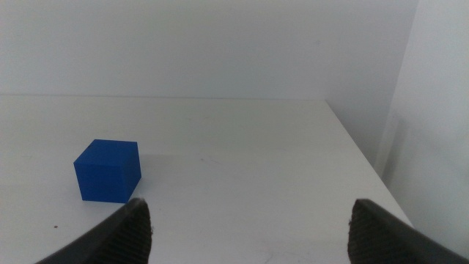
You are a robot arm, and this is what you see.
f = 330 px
the blue cube at (106, 164) horizontal side vs hand: left
camera range to the blue cube at (106, 164) (inches): 13.7
